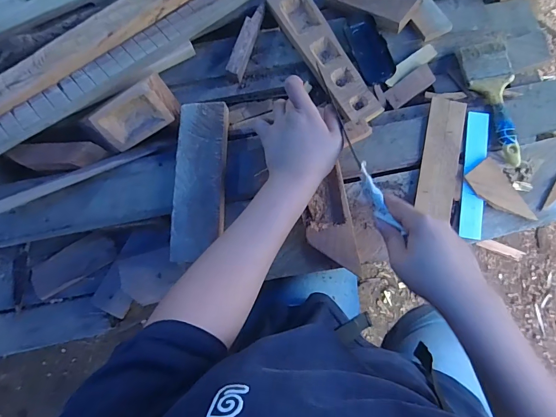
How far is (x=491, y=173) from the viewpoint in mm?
496

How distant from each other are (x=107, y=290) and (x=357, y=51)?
52.6 centimetres

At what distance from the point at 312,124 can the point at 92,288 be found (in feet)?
1.382

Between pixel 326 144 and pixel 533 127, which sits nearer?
pixel 326 144

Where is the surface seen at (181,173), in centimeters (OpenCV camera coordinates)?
(-13.2, -4.9, 52.4)

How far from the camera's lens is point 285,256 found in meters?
0.514

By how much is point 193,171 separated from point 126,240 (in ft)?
0.548

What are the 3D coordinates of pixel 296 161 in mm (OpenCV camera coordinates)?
(23, -55, 420)

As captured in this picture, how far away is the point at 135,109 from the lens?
56.2 centimetres

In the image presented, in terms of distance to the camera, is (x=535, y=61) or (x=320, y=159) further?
(x=535, y=61)

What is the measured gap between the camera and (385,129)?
53.0 cm

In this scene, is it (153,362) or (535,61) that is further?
(535,61)

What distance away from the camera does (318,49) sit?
0.555m

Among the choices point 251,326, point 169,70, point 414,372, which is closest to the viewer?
point 414,372

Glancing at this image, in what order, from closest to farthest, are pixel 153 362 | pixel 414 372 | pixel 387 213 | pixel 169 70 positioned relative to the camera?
pixel 153 362
pixel 387 213
pixel 414 372
pixel 169 70

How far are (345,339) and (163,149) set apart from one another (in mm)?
385

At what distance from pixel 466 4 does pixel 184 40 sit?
46.4 centimetres

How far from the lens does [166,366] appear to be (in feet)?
0.974

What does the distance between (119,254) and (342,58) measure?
1.493 feet

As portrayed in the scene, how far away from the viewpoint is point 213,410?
20.8cm

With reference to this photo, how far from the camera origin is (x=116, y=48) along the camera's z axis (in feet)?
1.812

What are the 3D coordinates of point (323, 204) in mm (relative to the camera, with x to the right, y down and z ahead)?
(63, -6, 483)

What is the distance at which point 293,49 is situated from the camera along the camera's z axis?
574mm
